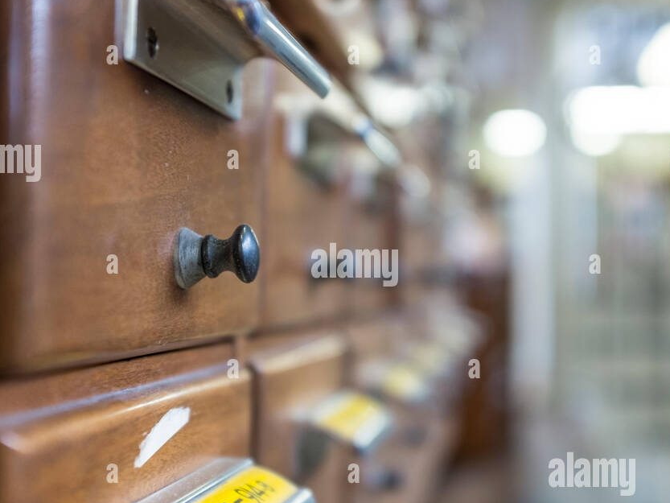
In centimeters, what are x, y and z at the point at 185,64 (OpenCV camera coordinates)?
(-6, -7, 27)

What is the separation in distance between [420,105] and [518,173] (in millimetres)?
3088

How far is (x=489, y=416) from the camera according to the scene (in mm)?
2374

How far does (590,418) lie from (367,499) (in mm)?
3060

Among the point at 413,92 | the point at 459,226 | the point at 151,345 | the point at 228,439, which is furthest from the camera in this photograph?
the point at 459,226

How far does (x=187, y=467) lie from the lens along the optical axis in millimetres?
283

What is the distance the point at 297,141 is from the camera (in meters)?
0.43

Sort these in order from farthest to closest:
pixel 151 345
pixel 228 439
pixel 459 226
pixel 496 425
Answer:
pixel 496 425 > pixel 459 226 > pixel 228 439 > pixel 151 345

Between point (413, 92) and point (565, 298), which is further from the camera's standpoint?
point (565, 298)

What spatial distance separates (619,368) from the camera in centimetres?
326

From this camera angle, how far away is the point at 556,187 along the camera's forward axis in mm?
3999

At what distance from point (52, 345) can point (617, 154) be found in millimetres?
3898

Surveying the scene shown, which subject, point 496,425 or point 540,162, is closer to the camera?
point 496,425

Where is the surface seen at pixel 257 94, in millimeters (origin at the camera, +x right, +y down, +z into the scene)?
(-40, -81, 373)

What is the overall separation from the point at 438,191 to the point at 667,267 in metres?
2.04

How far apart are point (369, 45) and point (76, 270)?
465 mm

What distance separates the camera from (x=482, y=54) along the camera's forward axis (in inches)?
109

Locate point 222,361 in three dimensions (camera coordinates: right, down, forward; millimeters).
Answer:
(-55, 54, 339)

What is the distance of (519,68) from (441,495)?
2.60 m

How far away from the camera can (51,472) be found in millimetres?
204

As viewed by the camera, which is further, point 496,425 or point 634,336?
point 634,336

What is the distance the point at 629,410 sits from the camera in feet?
10.1

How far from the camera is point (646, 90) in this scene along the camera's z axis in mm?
3488
